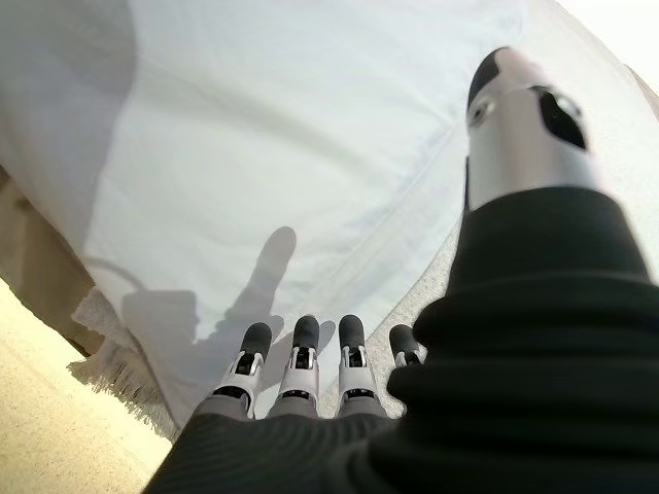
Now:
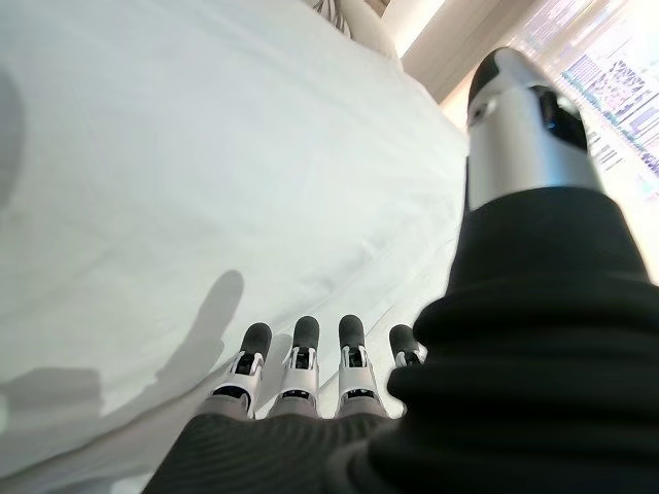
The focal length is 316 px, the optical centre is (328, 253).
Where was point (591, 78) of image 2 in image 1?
out of view
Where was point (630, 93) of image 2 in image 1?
out of view
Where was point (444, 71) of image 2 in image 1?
out of view
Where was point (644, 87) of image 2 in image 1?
out of view
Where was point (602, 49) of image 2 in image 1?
out of view
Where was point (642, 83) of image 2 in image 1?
out of view
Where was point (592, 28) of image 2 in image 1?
out of view
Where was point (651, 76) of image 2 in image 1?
out of view
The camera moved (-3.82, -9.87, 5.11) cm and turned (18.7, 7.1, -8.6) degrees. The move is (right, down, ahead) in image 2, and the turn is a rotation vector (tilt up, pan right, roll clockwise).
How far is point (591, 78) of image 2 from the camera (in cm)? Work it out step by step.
Same point in image 1: out of view, so can't triangulate
Estimated depth ≈ 152.3 cm
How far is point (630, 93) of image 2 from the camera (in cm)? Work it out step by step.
Same point in image 1: out of view, so can't triangulate
Estimated depth ≈ 144.4 cm
